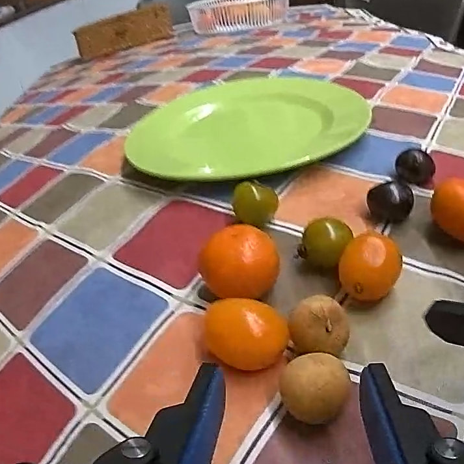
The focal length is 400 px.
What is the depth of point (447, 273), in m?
0.204
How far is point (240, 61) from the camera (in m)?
0.558
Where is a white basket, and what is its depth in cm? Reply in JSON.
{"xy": [250, 10], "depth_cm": 76.7}
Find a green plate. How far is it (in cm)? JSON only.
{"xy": [247, 127], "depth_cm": 34.7}
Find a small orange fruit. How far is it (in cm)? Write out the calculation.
Location: (369, 262)
Edges: (355, 298), (384, 234)
Size in the image = √((384 - 355)² + (298 - 234)²) = 70 px
Physical size ≈ 3.4 cm
Depth = focal length · physical size / size in the image = 400 · 3.4 / 70 = 19.4 cm
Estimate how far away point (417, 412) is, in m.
0.092
